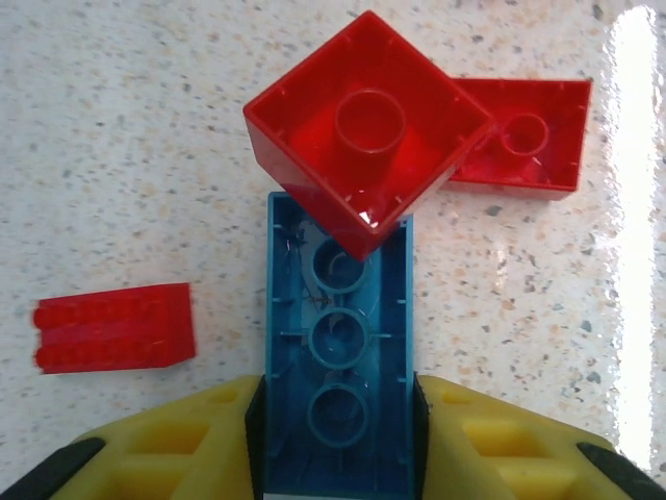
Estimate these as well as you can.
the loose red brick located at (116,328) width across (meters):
0.032
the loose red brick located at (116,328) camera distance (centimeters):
15.8
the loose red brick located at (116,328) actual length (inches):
2.6
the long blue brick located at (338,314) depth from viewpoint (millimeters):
101
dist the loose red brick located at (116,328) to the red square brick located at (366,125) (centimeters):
13.2
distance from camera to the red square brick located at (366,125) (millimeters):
81
